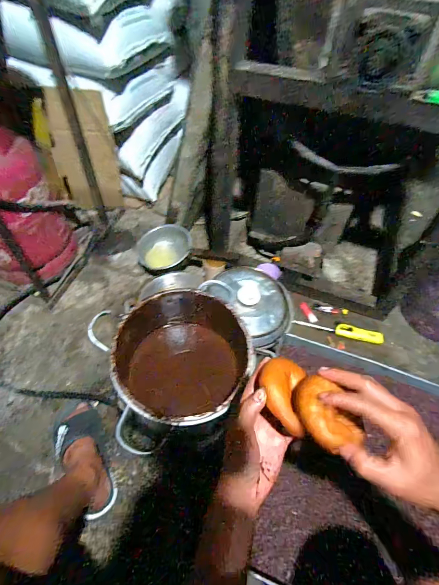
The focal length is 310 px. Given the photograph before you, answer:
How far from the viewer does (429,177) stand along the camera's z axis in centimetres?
74.9

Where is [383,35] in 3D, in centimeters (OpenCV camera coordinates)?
(33.3, -52.3, 63.1)

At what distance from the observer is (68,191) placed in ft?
3.42

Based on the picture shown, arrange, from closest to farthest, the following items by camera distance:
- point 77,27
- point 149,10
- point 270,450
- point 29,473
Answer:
1. point 270,450
2. point 29,473
3. point 77,27
4. point 149,10

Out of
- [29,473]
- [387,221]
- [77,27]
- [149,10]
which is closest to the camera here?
[29,473]

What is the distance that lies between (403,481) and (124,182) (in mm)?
1245

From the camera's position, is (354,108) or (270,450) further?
(354,108)

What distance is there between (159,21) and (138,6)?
0.12 m

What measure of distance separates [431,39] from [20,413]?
124.6 cm

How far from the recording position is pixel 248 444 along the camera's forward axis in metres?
0.34

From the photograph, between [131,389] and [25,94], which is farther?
[25,94]

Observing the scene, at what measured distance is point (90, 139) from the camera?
3.449ft

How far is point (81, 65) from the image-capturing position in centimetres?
90.0

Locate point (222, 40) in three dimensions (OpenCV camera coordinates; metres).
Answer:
(0.006, -0.524, 0.641)

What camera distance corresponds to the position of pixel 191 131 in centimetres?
86.2

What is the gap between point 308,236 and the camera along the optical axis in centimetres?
104.4

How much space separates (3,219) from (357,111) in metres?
0.96

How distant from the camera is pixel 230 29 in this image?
0.64 metres

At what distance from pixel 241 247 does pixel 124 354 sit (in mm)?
685

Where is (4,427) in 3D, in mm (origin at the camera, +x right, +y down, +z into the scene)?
(-546, 342, 780)

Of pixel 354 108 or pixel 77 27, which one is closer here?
pixel 354 108

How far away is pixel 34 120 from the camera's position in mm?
881

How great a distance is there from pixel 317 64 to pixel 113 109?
0.65m
